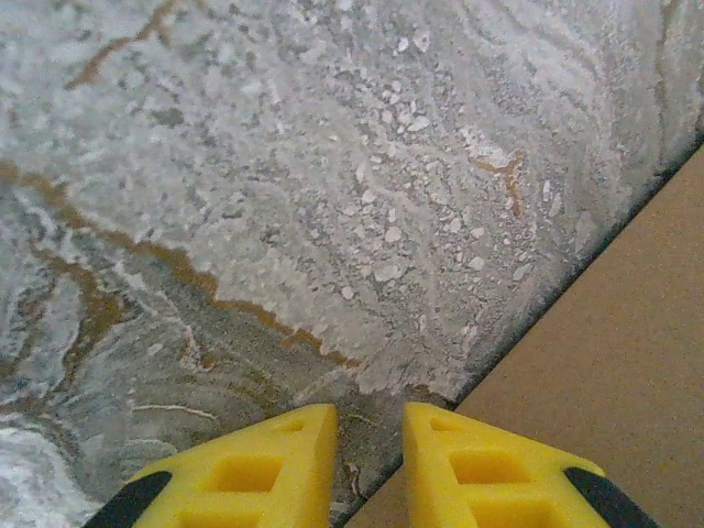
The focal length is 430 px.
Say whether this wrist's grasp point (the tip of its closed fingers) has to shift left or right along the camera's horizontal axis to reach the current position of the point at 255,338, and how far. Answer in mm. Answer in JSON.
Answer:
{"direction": "left", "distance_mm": 19}

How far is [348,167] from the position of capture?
0.069 m

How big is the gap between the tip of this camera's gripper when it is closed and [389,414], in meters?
0.010

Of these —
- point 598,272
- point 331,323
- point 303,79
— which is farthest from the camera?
point 598,272

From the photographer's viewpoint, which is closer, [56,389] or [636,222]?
[56,389]

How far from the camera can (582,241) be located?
0.109 meters

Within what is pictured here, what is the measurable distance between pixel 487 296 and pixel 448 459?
0.043 m

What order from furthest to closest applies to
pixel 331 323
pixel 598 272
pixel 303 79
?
pixel 598 272 → pixel 331 323 → pixel 303 79

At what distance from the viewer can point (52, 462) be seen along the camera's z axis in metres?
0.066

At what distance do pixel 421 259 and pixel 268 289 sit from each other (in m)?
0.031

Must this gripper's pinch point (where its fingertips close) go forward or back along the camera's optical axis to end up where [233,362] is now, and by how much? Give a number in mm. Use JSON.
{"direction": "back", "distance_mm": 19}

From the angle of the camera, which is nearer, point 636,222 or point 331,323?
point 331,323

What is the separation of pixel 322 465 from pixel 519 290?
6.2 centimetres

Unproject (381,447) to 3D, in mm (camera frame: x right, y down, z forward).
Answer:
(6, 44, 105)

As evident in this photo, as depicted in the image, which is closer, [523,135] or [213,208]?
[213,208]

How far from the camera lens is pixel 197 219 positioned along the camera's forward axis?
0.201 ft

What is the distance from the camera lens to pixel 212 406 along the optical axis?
76mm

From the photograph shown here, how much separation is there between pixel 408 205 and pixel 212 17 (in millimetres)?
42

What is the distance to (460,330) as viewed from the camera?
10.0 cm

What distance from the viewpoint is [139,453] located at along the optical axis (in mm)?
73

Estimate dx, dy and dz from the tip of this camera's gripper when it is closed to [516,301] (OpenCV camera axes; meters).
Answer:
(0.038, -0.026, 0.013)

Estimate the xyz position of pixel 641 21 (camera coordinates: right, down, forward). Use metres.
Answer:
(0.058, -0.050, 0.087)

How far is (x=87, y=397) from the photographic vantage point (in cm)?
6.4

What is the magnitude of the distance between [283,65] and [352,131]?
1.4cm

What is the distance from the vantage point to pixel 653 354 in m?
0.089

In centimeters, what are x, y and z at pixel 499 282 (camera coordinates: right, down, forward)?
(3.3, 0.4, 10.0)
